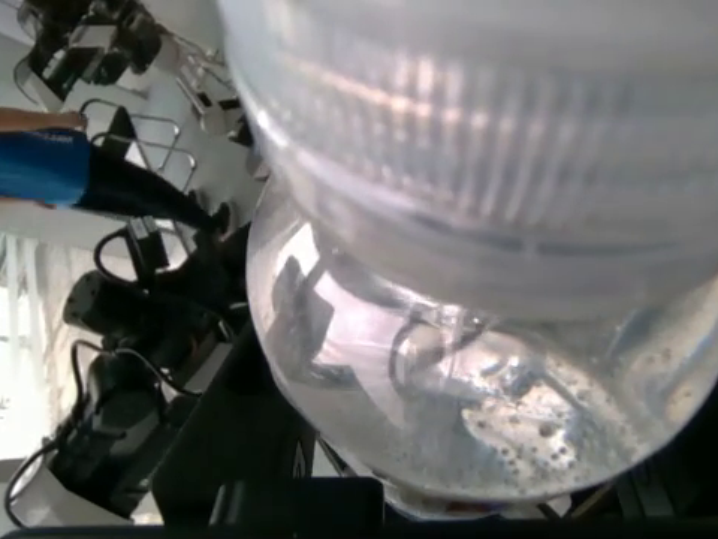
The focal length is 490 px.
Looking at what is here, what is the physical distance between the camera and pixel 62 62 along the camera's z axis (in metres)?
1.68

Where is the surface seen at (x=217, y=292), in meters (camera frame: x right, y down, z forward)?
(-0.159, 0.026, 0.575)

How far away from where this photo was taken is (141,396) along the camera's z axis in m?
0.58

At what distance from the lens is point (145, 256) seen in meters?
0.53

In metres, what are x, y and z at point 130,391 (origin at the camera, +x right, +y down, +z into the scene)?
(-0.253, 0.136, 0.570)

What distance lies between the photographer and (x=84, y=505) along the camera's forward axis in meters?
0.59

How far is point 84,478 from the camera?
1.948 feet

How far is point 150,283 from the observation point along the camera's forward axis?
0.55 m

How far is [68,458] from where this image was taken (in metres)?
0.58

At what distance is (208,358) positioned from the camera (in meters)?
0.59

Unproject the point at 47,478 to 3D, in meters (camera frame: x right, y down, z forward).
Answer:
(-0.350, 0.236, 0.583)

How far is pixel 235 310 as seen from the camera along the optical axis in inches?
23.00
